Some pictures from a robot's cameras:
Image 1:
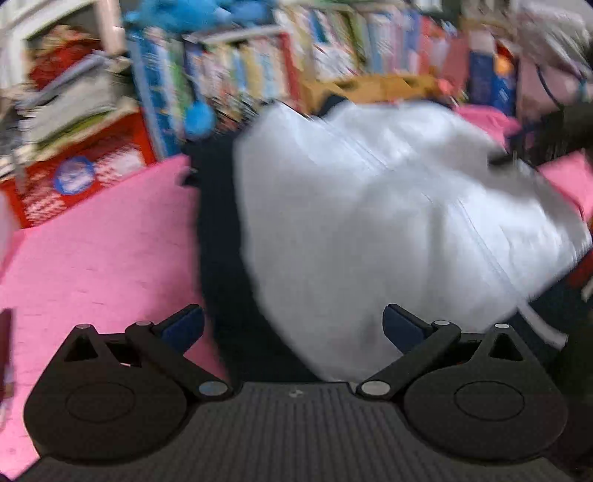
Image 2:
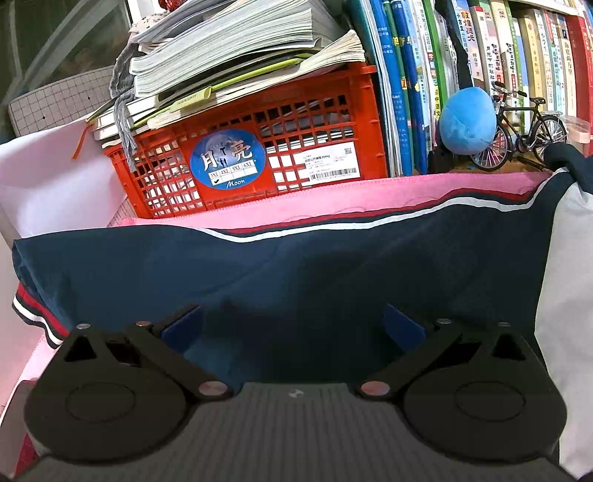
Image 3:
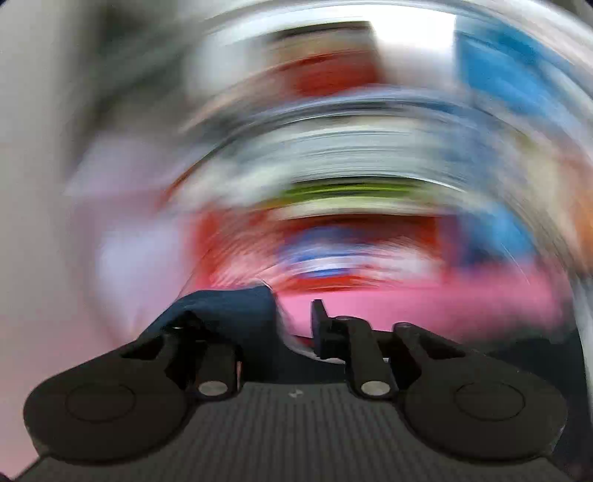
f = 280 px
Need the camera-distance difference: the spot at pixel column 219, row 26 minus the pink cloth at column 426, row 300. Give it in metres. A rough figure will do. 0.12 meters
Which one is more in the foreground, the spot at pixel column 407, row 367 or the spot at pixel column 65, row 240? The spot at pixel column 407, row 367
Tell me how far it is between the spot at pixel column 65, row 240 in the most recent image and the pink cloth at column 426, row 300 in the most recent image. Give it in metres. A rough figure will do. 0.39 meters
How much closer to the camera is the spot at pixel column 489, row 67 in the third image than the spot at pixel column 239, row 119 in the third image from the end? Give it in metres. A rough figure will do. 0.29 meters
